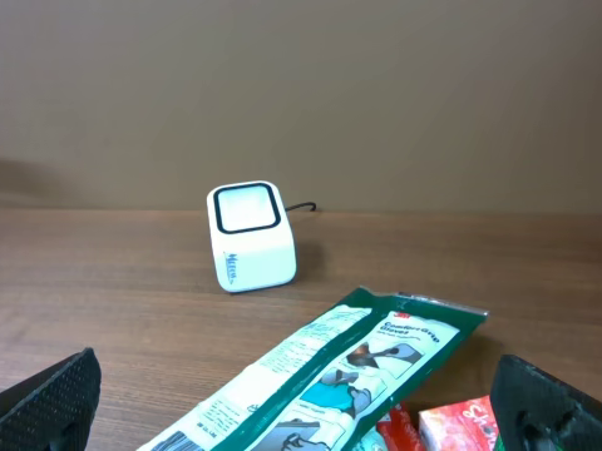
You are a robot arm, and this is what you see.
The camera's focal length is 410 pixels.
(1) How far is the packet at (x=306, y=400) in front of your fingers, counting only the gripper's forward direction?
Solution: 0.127 m
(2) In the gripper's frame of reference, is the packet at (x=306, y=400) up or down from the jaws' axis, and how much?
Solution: down: 0.149 m
